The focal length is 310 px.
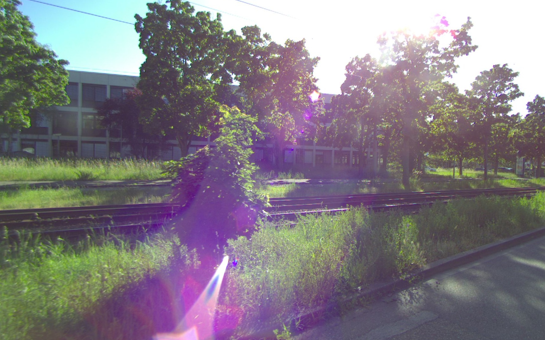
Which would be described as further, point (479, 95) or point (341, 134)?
point (341, 134)

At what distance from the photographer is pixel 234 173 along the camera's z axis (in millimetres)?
3557

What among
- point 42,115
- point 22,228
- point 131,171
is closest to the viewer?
point 22,228

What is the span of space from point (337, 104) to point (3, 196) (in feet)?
108

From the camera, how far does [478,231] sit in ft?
20.5

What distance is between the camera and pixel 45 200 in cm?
1060

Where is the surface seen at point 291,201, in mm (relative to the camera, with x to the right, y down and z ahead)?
(848, 1328, 13569)

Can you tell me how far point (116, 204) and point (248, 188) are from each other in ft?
29.6

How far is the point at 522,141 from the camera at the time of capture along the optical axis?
32.5 metres

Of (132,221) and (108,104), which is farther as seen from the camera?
(108,104)

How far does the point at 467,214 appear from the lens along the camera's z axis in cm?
700

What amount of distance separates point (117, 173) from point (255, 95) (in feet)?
50.1

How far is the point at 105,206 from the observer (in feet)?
33.4

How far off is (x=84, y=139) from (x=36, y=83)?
27755 mm

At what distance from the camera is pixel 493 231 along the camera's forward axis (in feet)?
21.2

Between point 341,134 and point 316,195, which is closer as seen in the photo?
point 316,195

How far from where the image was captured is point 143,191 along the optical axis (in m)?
12.9

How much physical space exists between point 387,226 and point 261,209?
270 centimetres

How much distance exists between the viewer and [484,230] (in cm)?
653

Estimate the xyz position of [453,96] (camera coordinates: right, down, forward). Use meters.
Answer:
(13.51, -5.29, 22.79)

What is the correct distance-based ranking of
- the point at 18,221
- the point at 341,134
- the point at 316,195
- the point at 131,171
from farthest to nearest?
the point at 341,134
the point at 131,171
the point at 316,195
the point at 18,221

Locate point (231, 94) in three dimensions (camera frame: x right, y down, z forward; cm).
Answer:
(-192, -346, 1477)

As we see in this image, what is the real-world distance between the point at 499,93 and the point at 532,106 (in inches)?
483
